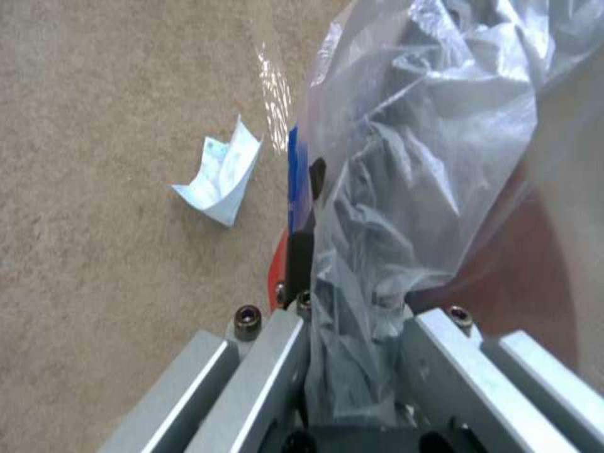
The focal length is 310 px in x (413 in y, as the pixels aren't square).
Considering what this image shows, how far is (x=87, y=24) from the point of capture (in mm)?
422

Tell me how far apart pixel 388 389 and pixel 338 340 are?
0.021 meters

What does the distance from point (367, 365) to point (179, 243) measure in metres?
0.335

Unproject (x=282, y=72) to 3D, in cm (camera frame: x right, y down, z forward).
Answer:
(-3.2, -18.1, 48.6)

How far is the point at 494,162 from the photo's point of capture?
8.8 cm

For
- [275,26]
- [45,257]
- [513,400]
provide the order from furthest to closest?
[275,26], [45,257], [513,400]

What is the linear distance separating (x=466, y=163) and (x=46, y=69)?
504 millimetres

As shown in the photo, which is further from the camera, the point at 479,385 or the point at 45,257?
the point at 45,257

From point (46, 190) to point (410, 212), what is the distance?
42.7cm

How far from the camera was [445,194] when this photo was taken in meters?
0.085

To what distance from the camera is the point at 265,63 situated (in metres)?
0.481

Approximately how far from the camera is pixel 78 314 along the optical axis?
331 mm

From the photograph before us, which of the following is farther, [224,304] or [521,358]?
[224,304]

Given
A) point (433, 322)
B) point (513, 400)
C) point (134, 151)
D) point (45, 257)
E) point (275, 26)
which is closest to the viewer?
point (513, 400)

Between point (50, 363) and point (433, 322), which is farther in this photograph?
point (50, 363)

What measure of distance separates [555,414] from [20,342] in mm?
428

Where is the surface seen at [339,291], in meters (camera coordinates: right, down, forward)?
(0.010, 0.014, 0.087)

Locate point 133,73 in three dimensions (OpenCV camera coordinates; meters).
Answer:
(-0.235, -0.157, 0.421)

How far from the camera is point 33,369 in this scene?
309mm

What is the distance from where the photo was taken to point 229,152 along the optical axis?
1.263ft

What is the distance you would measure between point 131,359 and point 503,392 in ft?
1.190

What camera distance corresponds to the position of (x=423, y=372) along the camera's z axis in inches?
3.32

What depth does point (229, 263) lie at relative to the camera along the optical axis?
387mm
